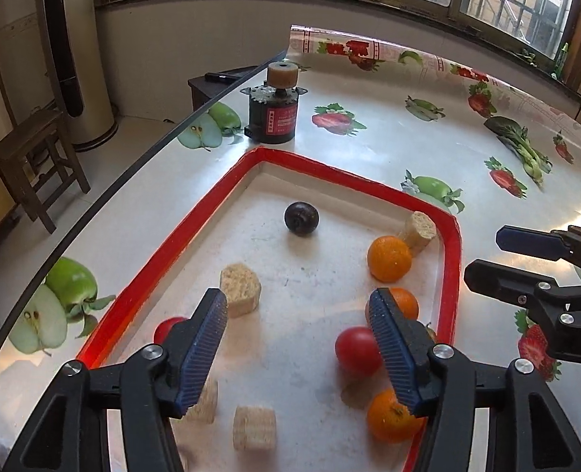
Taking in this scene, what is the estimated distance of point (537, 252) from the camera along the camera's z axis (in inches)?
6.04

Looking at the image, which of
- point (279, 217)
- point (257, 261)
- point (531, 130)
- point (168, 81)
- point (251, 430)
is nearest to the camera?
point (251, 430)

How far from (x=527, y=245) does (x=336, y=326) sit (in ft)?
0.50

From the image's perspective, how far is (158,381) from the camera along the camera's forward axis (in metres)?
0.07

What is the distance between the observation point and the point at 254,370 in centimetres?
17.3

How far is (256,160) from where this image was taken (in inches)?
10.88

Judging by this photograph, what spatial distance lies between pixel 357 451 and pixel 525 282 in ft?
0.45

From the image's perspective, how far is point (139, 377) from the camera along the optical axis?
65 millimetres

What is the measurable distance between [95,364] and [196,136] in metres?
0.25

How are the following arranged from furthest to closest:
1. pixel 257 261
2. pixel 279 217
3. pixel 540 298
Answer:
1. pixel 279 217
2. pixel 257 261
3. pixel 540 298

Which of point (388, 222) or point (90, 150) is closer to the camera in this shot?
point (388, 222)

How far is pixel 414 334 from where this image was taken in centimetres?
8.6

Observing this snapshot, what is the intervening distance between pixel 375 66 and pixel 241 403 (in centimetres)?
58.3

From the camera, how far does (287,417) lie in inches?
6.12

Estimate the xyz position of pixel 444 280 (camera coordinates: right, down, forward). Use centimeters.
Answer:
(12.5, 3.8, 21.5)

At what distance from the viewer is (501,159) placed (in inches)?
14.87

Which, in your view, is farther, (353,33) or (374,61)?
(353,33)

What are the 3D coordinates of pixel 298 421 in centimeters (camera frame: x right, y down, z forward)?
(0.4, 11.4, 15.4)

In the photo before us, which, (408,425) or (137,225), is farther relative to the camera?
(137,225)

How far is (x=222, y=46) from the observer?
1241 millimetres

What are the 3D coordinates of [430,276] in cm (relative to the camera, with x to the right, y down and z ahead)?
(11.9, 3.6, 23.0)

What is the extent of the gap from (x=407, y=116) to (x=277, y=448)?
0.47 meters

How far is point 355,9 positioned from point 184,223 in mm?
1258
